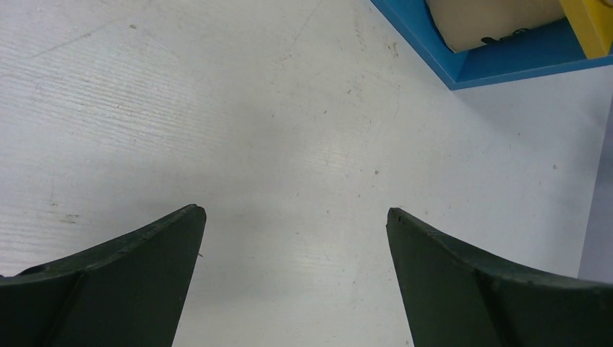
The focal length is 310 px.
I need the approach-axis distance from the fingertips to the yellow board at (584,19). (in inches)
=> Around 6.0 inches to go.
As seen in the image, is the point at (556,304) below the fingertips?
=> Yes.
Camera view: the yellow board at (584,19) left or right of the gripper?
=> Right for the yellow board at (584,19).
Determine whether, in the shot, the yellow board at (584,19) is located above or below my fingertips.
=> In the shot, the yellow board at (584,19) is above the fingertips.
